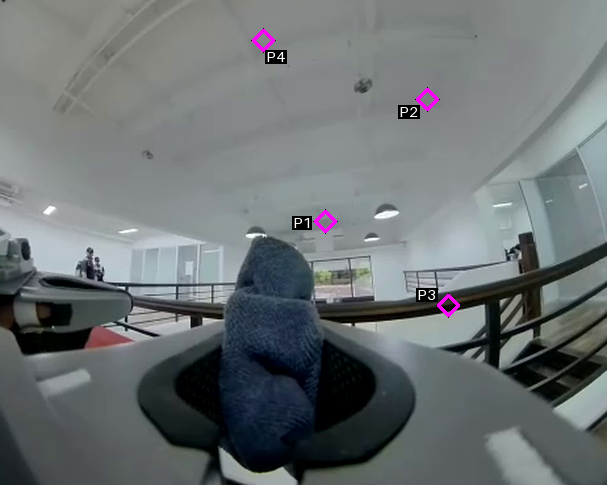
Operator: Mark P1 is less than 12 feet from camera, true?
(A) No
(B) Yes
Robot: (A) No
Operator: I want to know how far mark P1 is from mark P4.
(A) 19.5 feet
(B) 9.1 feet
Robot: (A) 19.5 feet
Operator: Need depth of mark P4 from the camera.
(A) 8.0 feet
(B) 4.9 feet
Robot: (B) 4.9 feet
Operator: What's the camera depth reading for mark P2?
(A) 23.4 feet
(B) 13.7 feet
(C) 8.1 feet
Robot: (C) 8.1 feet
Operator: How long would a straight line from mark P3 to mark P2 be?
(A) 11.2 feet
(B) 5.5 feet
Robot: (A) 11.2 feet
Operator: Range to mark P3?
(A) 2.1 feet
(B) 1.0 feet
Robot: (A) 2.1 feet
